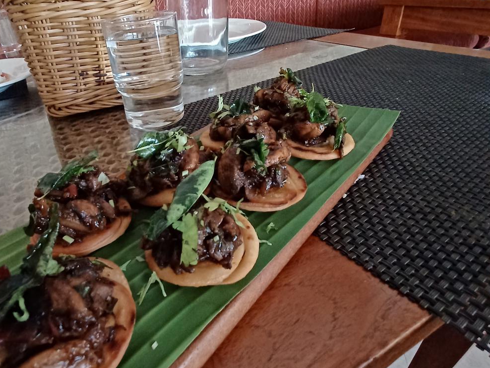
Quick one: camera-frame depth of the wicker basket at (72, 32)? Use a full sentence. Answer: From where the picture was taken, the wicker basket at (72, 32) is about 443 mm away.
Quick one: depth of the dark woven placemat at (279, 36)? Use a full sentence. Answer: From where the picture was taken, the dark woven placemat at (279, 36) is about 766 mm away.
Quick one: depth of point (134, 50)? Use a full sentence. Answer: From where the picture was taken, point (134, 50) is about 428 mm away.
